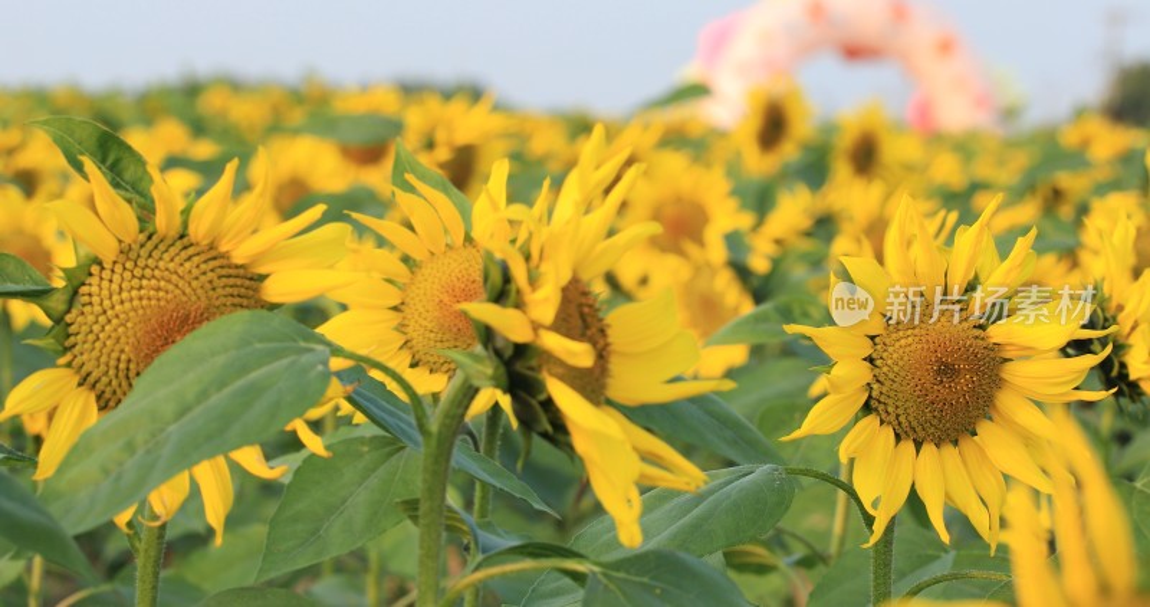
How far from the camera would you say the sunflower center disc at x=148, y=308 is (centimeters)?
118.8

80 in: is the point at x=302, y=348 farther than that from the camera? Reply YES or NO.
NO

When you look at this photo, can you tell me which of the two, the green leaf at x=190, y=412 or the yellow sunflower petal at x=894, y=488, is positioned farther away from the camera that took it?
yellow sunflower petal

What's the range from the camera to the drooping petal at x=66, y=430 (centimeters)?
118.5

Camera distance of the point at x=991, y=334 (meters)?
1.300

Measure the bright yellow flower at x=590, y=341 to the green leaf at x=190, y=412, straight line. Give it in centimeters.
20.5

